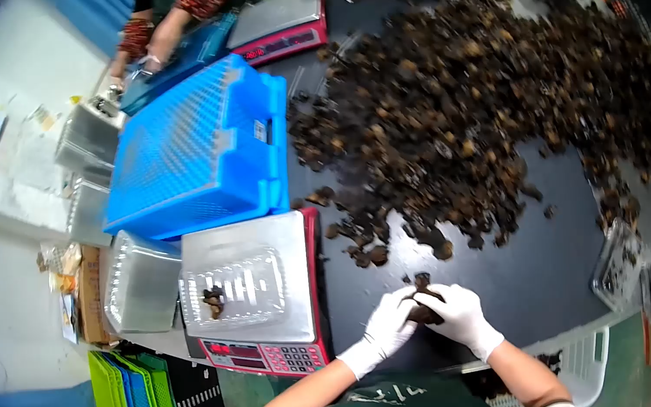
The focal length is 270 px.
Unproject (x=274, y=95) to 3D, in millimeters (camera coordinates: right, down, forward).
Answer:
(-134, -275, 635)

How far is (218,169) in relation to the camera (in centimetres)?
46.0

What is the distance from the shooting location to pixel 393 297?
41.2cm

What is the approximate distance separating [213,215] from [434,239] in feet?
1.516

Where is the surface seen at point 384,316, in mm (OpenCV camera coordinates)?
(93, 185, 402)

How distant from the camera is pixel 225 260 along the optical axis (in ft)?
1.551

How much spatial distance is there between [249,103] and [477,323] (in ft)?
2.092

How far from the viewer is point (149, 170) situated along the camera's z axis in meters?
0.538

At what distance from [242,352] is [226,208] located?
302 mm

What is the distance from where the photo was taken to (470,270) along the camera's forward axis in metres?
0.423

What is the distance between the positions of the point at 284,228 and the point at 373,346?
24.6 centimetres

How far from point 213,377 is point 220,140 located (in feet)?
4.699

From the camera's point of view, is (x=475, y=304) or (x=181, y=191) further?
(x=181, y=191)

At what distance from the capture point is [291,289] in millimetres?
414

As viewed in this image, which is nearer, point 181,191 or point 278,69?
point 181,191

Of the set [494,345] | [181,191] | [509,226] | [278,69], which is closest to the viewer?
[494,345]

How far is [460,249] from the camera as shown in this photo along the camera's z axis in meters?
0.438

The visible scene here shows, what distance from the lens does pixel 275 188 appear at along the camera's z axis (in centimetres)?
57.5

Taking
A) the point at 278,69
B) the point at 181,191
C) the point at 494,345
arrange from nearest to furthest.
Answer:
1. the point at 494,345
2. the point at 181,191
3. the point at 278,69

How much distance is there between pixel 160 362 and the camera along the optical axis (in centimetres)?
96.5

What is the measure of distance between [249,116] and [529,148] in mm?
618

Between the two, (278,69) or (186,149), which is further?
(278,69)

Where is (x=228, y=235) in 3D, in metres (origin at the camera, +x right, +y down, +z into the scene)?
(-0.185, 0.058, 0.479)
